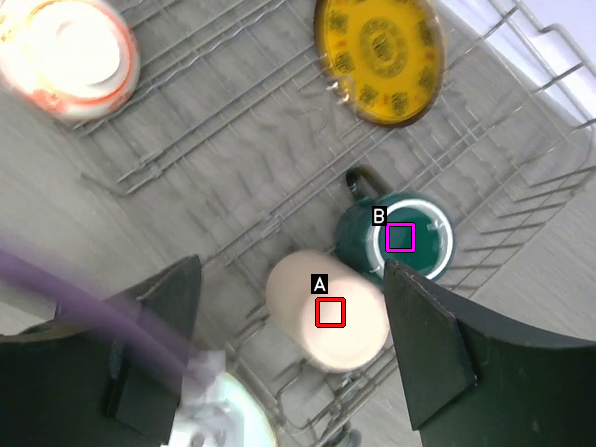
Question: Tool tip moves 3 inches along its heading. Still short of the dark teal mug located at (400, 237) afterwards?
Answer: Yes.

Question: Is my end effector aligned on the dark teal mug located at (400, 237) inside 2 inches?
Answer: No.

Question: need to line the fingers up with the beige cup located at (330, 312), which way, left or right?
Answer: Right.

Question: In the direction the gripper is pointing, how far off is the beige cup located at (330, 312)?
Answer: Around 1.0 inches.

